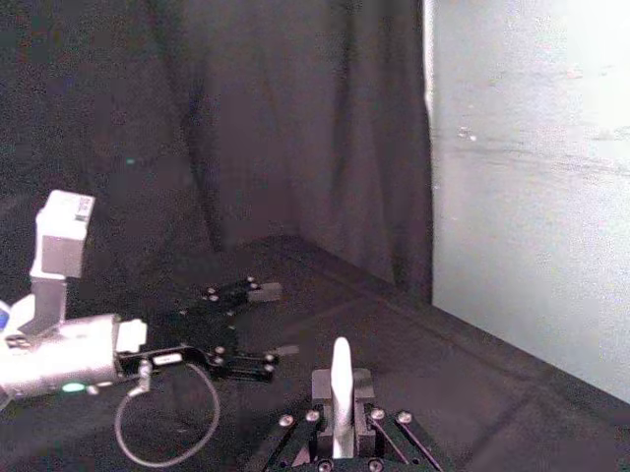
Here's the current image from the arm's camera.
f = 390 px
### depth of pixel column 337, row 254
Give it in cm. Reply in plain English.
The depth of pixel column 337, row 254 is 91 cm.

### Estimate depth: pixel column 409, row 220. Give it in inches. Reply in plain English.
From where the picture was taken, pixel column 409, row 220 is about 34 in away.

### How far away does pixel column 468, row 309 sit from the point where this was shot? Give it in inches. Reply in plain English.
The z-distance from the camera to pixel column 468, row 309 is 35 in.

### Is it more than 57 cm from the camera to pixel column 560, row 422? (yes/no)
No

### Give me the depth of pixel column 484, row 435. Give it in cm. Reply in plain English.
Relative to the camera, pixel column 484, row 435 sits at a depth of 35 cm.

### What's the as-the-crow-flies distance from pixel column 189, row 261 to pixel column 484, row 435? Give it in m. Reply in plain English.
The direct distance between pixel column 189, row 261 and pixel column 484, row 435 works out to 0.62 m.

